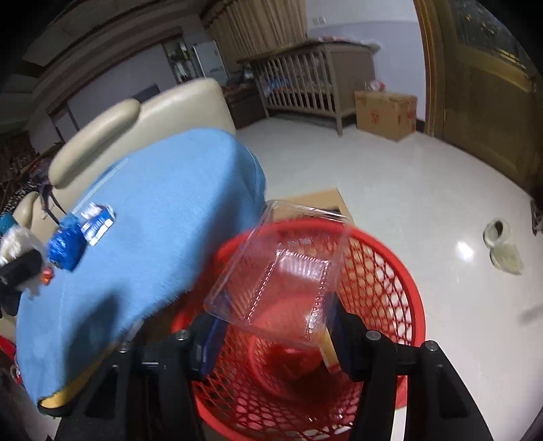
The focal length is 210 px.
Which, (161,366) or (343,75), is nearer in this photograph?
(161,366)

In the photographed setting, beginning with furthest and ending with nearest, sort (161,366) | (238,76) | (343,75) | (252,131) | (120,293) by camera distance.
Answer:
(238,76) > (252,131) > (343,75) > (120,293) > (161,366)

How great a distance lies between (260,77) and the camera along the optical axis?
1901mm

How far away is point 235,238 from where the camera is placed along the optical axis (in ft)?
0.819

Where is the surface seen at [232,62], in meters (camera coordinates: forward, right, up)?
(2.897, -0.800, 3.372)

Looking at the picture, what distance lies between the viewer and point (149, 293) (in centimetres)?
17.0

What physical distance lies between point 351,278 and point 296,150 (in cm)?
155.5

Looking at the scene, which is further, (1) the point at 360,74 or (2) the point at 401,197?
(1) the point at 360,74

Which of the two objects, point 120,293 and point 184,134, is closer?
point 120,293

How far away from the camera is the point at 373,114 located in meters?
1.384

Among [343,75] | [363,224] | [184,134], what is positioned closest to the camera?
[184,134]

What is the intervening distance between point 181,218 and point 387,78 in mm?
2182

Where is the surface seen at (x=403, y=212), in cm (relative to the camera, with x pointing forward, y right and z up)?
(91.2, 65.9, 12.7)

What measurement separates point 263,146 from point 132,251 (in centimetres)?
181.4

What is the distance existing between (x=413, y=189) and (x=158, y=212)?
4.097 feet

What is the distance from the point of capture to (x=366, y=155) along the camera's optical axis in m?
1.329

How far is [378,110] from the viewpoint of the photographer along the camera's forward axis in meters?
1.311

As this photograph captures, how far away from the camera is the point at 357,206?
102.5cm

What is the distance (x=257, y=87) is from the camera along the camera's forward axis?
2066 millimetres

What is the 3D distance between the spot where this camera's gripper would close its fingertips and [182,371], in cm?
8.2

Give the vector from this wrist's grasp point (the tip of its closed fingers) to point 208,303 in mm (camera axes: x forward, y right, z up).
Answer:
(-37, -32, 5)

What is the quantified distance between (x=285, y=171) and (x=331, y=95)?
81.6cm

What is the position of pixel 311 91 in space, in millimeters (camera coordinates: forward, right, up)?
(1530, 336, 1322)

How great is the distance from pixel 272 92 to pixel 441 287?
2384 millimetres

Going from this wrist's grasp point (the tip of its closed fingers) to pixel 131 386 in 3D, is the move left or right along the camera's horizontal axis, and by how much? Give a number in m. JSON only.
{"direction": "left", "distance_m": 0.047}

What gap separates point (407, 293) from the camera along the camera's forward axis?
0.165m

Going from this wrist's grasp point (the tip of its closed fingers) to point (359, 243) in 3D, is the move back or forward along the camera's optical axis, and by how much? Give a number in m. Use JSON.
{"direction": "forward", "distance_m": 0.093}
